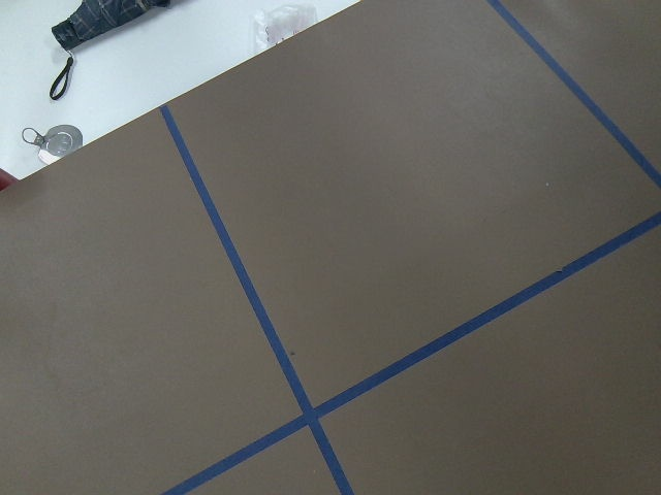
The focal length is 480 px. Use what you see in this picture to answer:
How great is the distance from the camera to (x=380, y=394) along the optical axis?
0.437 meters

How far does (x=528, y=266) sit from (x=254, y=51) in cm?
51.5

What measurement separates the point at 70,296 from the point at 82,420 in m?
0.130

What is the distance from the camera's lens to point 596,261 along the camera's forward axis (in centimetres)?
45.0

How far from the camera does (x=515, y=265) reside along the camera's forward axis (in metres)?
0.459

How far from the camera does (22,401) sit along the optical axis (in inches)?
18.89

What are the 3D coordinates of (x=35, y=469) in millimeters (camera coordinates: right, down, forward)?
(-282, 211, 456)

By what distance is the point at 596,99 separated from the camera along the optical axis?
0.505 metres

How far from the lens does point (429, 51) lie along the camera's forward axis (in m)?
0.553

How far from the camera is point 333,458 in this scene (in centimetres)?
42.5

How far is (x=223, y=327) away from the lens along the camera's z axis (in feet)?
1.568

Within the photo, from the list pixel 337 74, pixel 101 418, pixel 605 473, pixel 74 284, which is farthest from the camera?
pixel 337 74

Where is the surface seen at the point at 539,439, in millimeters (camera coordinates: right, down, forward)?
(178, 163, 408)

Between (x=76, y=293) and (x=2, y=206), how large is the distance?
0.159 meters

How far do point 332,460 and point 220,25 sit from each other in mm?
652

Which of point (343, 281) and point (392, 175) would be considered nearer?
point (343, 281)

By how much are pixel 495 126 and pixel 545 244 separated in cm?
14.0

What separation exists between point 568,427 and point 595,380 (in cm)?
4.8

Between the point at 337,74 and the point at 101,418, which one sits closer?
the point at 101,418

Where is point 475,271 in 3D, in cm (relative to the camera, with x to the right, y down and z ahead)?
(14.0, 2.1, 46.2)

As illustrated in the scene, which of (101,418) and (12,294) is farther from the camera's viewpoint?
(12,294)

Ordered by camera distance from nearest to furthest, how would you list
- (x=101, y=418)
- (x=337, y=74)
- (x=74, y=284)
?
(x=101, y=418)
(x=74, y=284)
(x=337, y=74)

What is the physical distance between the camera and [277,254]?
0.496 meters
